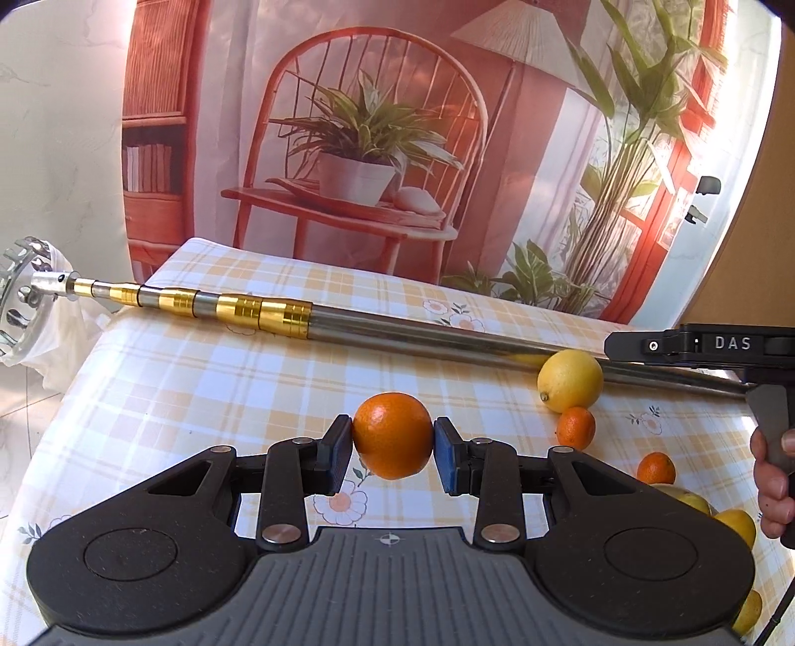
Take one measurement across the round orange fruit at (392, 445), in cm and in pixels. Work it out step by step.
Actual size ~ 3.5 cm
Edge pixels: (392, 392), (392, 479)
Apparent size = 479 - 392 = 87 px
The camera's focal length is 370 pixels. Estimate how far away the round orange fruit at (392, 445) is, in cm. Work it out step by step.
Distance = focal length * actual size / apparent size = 370 * 3.5 / 87 = 14.9 cm
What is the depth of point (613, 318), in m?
0.777
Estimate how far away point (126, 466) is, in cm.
17.2
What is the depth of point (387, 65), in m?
0.500
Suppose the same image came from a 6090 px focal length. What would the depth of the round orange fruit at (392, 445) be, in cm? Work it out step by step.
Distance = focal length * actual size / apparent size = 6090 * 3.5 / 87 = 245.0 cm
